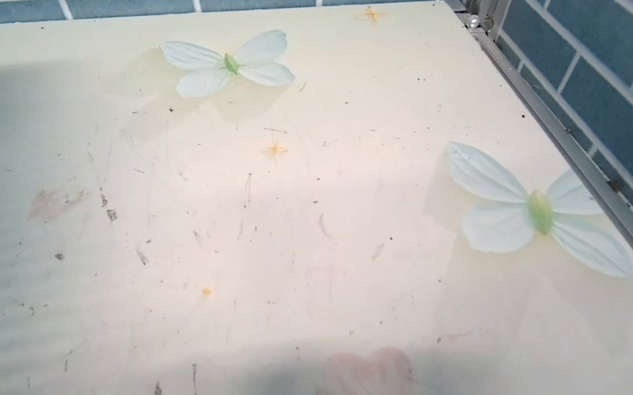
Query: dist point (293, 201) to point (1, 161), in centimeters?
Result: It's about 18.3 centimeters.
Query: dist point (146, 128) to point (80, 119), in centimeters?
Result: It's about 4.9 centimeters.
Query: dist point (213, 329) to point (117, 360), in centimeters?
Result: It's about 4.2 centimeters.
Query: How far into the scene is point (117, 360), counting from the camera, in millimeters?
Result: I'd estimate 156 millimeters.
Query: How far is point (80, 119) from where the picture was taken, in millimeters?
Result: Point (80, 119) sits about 262 millimeters away.
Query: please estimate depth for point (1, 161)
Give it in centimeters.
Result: It's roughly 23.3 centimeters from the lens.
